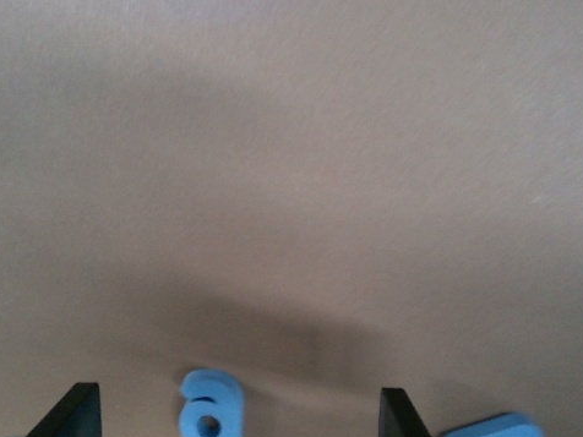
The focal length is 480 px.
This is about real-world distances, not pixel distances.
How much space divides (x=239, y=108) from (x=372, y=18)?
0.051 meters

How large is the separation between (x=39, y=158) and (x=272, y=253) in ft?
0.302

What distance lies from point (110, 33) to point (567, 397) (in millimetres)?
205

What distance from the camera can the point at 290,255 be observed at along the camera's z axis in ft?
0.556

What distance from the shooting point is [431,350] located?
0.172 m

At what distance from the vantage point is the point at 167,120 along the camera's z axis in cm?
16.3

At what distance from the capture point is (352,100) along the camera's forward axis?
0.514 feet

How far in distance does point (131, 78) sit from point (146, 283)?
0.074 metres

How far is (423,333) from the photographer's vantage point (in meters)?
0.171

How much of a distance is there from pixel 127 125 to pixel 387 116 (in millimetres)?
89

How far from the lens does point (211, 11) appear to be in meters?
0.154

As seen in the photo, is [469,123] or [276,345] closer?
[469,123]

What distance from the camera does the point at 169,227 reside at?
0.171 metres

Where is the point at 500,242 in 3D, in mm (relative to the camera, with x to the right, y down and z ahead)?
(70, 8, 162)

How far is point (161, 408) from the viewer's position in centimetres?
18.8

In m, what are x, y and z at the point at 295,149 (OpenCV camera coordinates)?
(0.001, -0.023, 0.162)

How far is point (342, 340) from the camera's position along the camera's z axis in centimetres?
17.5

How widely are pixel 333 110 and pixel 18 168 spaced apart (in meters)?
0.117

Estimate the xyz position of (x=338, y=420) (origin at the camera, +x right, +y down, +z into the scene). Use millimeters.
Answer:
(18, 78, 182)
